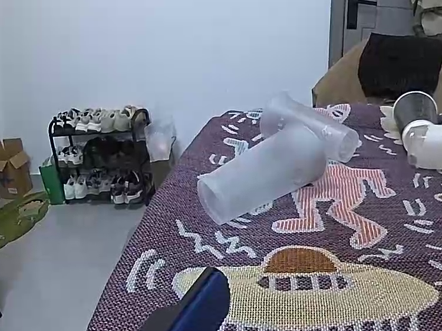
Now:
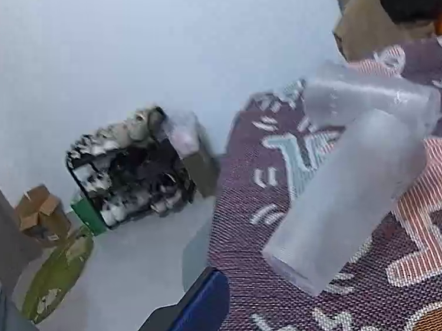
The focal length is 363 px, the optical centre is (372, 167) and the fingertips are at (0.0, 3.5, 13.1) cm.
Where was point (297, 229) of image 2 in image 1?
[224, 174]
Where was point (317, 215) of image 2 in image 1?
[239, 171]
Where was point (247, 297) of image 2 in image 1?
[177, 210]
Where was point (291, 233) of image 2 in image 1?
[219, 174]
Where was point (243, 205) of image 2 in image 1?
[195, 167]
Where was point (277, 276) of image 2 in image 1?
[201, 208]
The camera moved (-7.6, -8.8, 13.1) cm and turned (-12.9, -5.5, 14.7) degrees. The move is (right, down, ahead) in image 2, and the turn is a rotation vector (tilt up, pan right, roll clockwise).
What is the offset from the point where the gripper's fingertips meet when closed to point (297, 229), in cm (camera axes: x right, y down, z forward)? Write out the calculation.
In image 1: (224, 174)
Lens distortion: small
Corrected for the turn = (224, 174) rotated by (12.9, 5.5, -14.7) degrees = (258, 126)
Parallax in y = 126 - 229 = -103 px
Pixels from centre = 126 - 167 = -41 px
Depth = (focal length × move down - pixels from centre × move ahead) / parallax = (363 × (-8.8) - (-41) × 13.1) / (-103) = (-3194.4 - (-537.1)) / (-103) = -2657.3 / (-103) = 25.8 cm
Right of the camera = (x - centre x) × depth / focal length = (297 - 372) × 25.8 / 363 = -5.3 cm
Down from the camera = (y - centre y) × depth / focal length = (229 - 167) × 25.8 / 363 = 4.4 cm
Offset = (right, down, depth) - fingertips = (-5.3, 4.4, 25.8) - (0.0, 3.5, 13.1) = (-5.3, 0.9, 12.7) cm
Between the fingers? no
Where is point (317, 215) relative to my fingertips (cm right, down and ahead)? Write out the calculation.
In image 1: (239, 171)
Lens distortion: small
Corrected for the turn = (239, 171) rotated by (12.9, 5.5, -14.7) degrees = (271, 119)
Parallax in y = 119 - 215 = -96 px
Pixels from centre = 119 - 167 = -48 px
Depth = (focal length × move down - pixels from centre × move ahead) / parallax = (363 × (-8.8) - (-48) × 13.1) / (-96) = (-3194.4 - (-628.8)) / (-96) = -2565.6 / (-96) = 26.7 cm
Right of the camera = (x - centre x) × depth / focal length = (317 - 372) × 26.7 / 363 = -4.0 cm
Down from the camera = (y - centre y) × depth / focal length = (215 - 167) × 26.7 / 363 = 3.5 cm
Offset = (right, down, depth) - fingertips = (-4.0, 3.5, 26.7) - (0.0, 3.5, 13.1) = (-4.0, 0.0, 13.6) cm
Between the fingers? no
